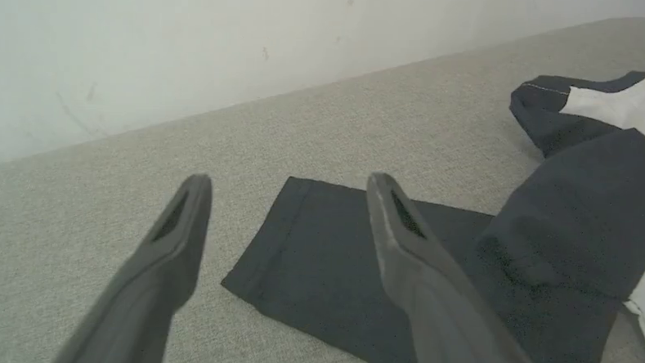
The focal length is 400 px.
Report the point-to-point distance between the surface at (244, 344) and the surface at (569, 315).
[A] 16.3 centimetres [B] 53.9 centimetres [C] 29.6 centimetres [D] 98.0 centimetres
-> A
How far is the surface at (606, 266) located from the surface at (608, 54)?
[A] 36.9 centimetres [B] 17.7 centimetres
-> A
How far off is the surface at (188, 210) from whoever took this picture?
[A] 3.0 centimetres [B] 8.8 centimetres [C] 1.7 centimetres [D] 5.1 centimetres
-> B
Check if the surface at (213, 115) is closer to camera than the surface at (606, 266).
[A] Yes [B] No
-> B
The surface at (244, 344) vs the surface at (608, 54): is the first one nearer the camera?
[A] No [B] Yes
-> B
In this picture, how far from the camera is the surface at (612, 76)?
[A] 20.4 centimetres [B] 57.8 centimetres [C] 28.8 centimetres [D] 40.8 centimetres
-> D
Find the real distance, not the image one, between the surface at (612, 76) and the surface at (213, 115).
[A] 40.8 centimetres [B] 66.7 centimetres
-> A
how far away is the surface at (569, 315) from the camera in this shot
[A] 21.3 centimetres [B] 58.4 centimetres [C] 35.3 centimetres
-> A
